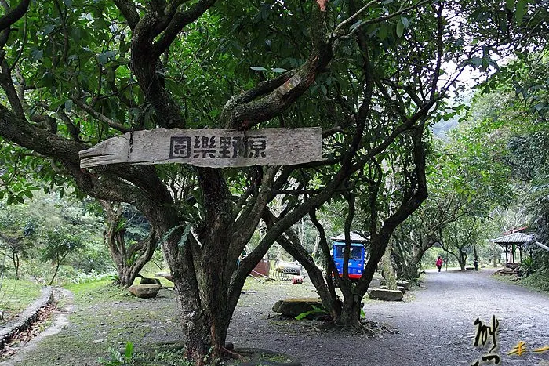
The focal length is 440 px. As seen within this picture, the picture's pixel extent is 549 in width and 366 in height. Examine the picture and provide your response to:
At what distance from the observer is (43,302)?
9.79 m

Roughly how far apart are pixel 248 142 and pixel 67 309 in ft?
27.4

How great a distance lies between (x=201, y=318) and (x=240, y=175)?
425cm

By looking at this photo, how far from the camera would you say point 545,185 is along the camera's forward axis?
1403 cm

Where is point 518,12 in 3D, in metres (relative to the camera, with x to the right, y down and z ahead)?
(1.70, -1.19, 3.01)

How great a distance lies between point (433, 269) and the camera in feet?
144

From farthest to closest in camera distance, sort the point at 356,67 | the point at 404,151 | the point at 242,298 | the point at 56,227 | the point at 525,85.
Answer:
the point at 56,227, the point at 242,298, the point at 404,151, the point at 356,67, the point at 525,85

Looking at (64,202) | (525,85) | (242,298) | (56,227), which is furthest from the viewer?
(64,202)

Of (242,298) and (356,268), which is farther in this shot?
(356,268)

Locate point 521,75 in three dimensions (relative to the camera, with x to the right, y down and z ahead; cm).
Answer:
(377, -164, 659)

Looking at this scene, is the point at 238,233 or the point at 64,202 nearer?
the point at 238,233

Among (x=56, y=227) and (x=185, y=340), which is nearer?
(x=185, y=340)

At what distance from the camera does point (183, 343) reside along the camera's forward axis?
16.5 ft

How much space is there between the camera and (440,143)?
17188 millimetres

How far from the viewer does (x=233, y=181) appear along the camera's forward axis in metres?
8.80

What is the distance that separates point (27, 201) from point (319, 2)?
16.8m

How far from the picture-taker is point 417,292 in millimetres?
16427

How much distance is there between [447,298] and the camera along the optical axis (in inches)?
548

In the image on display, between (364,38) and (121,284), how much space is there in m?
10.3

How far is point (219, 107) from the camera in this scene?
653 centimetres

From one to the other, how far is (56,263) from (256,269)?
8570 millimetres

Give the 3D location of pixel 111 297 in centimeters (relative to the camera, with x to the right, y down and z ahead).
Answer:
(-415, 293, 1133)

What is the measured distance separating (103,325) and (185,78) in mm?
4664
